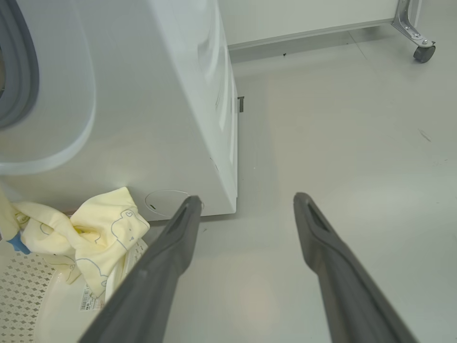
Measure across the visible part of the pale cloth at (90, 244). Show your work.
Real span ≈ 15.2 cm
Edge pixels: (36, 252), (140, 237)
Span in the image = √((140 − 36)² + (252 − 237)²) = 105 px
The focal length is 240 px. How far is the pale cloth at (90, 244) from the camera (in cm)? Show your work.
Depth = focal length × real span ÷ span in the image = 240 × 15.2 ÷ 105 = 34.7 cm
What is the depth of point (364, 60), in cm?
79.9
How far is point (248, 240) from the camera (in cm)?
47.1
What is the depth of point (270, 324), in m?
0.378
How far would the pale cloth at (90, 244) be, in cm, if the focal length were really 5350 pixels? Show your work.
Depth = focal length × real span ÷ span in the image = 5350 × 15.2 ÷ 105 = 774.5 cm
